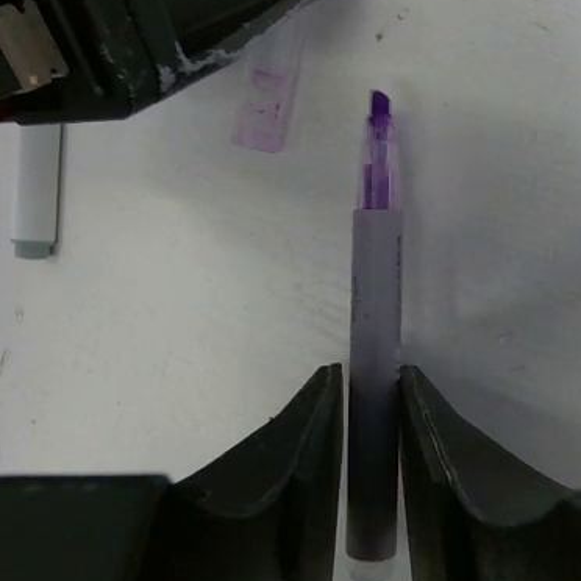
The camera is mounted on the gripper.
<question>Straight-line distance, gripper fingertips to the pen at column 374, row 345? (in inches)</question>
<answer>0.8 inches.</answer>
